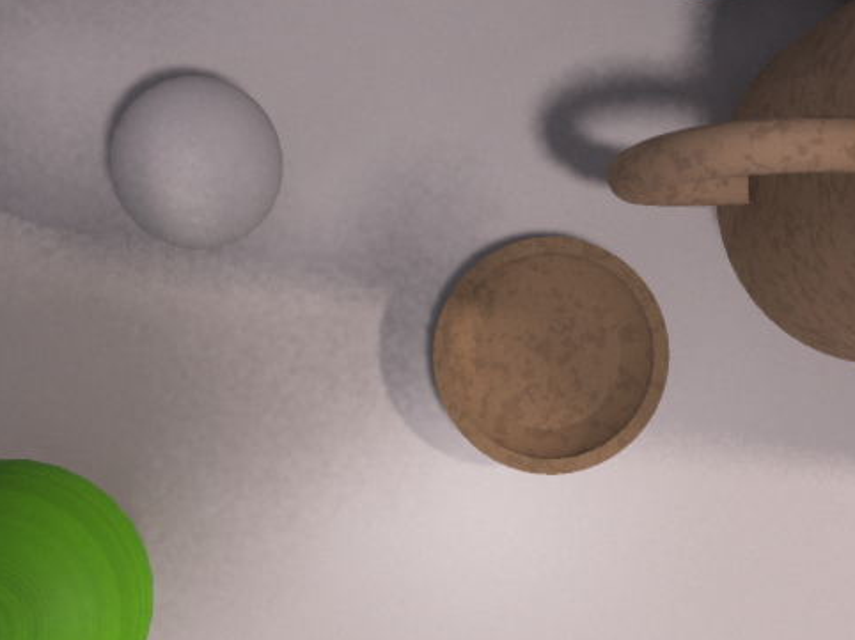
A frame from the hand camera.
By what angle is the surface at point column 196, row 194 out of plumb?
64°.
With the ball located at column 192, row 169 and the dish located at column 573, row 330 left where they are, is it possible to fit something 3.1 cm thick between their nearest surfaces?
Yes.
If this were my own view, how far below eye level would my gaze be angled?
86°.
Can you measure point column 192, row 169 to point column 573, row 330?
10.4 cm.
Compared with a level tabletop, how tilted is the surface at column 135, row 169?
40°.
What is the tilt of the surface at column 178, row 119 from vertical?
67°.
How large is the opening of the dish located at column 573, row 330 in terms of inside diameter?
5.1 cm.
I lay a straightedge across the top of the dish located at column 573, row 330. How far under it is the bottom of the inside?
0.7 cm.
